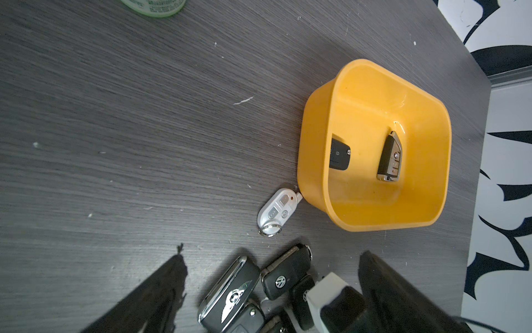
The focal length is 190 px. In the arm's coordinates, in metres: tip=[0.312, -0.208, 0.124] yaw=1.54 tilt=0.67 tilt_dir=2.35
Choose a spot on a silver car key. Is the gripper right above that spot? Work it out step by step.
Silver car key: pixel (224, 302)
Where the gripper would land: (219, 213)
Error right in the image ~ -0.001 m
Error up in the image ~ -0.075 m
Image right, in the arm's axes = (cos(yaw), sin(yaw)) = (cos(1.54), sin(1.54)) = (0.031, 1.000)
Image up, in the arm's axes = (-sin(yaw), cos(yaw)) = (-1.000, 0.031)
Move = error right * image right + error up * image up = -0.001 * (0.031, 1.000) + (-0.075) * (-1.000, 0.031) = (0.075, -0.003) m
Target = tip + move = (0.312, -0.208) + (0.075, -0.003) = (0.387, -0.211) m
Distance to move = sqrt(0.075**2 + (-0.003)**2) = 0.075 m
Lined up (within 0.02 m)? 0.075 >= 0.02, so no
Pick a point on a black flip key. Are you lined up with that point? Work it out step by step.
Black flip key: pixel (289, 268)
Where the gripper would land: (219, 213)
Error right in the image ~ 0.074 m
Error up in the image ~ -0.065 m
Image right, in the arm's axes = (cos(yaw), sin(yaw)) = (cos(1.54), sin(1.54)) = (0.031, 1.000)
Image up, in the arm's axes = (-sin(yaw), cos(yaw)) = (-1.000, 0.031)
Move = error right * image right + error up * image up = 0.074 * (0.031, 1.000) + (-0.065) * (-1.000, 0.031) = (0.067, 0.072) m
Target = tip + move = (0.312, -0.208) + (0.067, 0.072) = (0.379, -0.136) m
Distance to move = sqrt(0.067**2 + 0.072**2) = 0.098 m
Lined up (within 0.02 m)? 0.098 >= 0.02, so no
